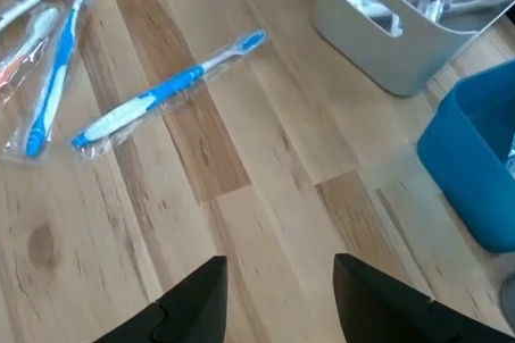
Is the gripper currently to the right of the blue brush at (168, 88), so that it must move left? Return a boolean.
True
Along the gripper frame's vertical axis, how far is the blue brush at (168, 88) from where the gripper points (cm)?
4.0 cm up.
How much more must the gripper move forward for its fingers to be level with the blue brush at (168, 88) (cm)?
21.3 cm forward.
